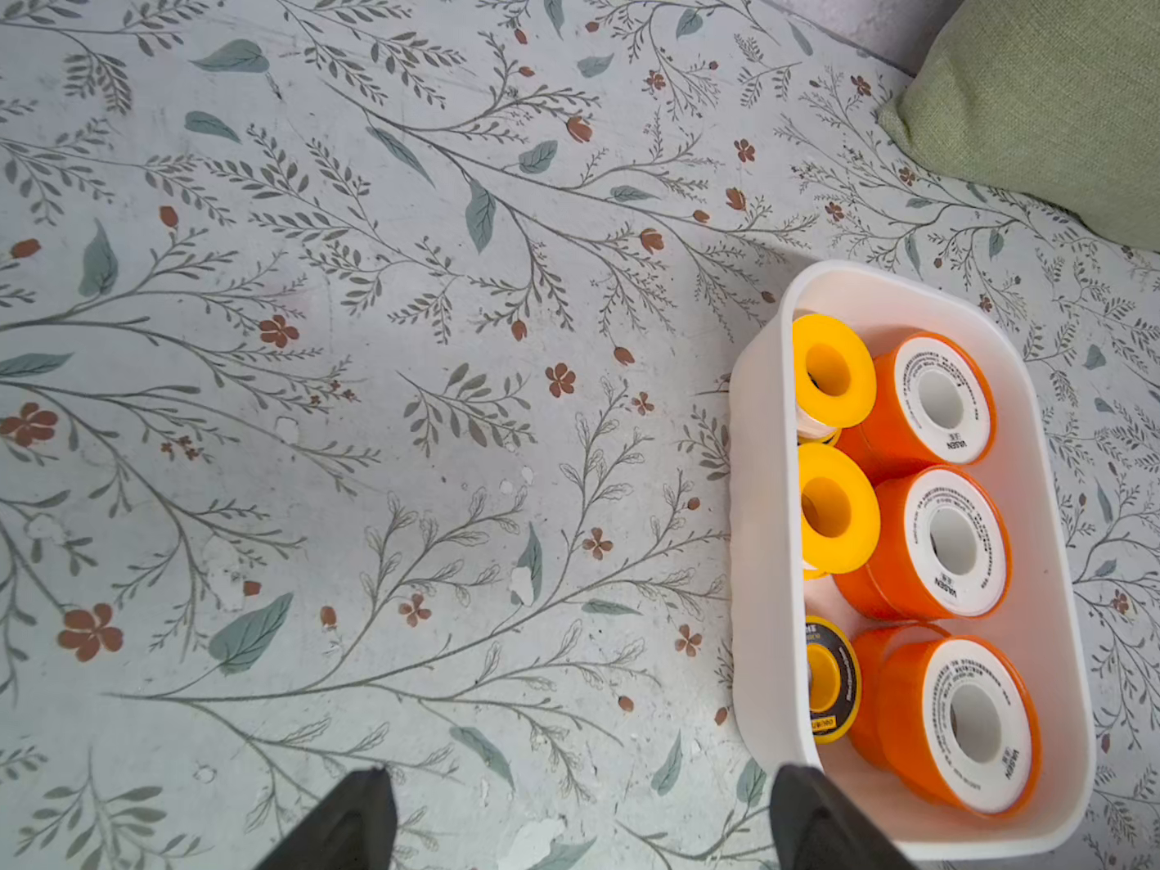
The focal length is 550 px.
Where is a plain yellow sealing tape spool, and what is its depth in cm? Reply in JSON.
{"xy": [834, 370], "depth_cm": 28.6}
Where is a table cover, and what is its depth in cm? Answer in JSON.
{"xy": [316, 288], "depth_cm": 24.7}
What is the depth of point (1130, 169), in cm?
38.6
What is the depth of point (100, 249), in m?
0.222
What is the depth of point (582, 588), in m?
0.255
